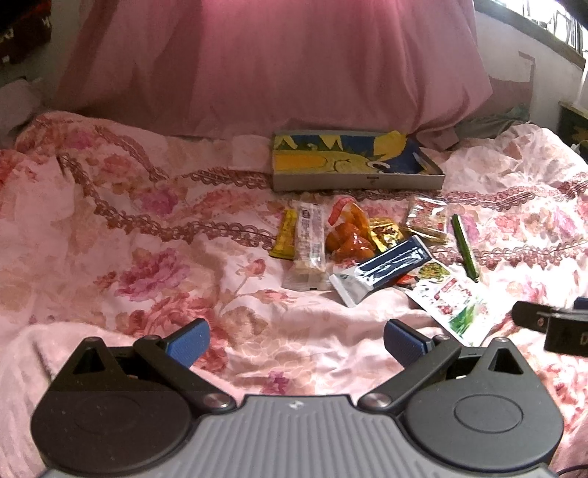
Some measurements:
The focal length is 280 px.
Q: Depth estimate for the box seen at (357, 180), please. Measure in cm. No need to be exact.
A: Estimated at 49 centimetres.
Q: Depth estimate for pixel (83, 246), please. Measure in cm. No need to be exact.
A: Estimated at 38 centimetres.
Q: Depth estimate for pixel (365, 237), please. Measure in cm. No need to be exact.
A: Estimated at 39 centimetres.
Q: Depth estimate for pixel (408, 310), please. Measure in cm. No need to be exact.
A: Estimated at 30 centimetres.
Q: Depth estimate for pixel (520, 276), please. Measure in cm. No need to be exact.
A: Estimated at 34 centimetres.
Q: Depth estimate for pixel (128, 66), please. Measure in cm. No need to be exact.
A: Estimated at 60 centimetres.
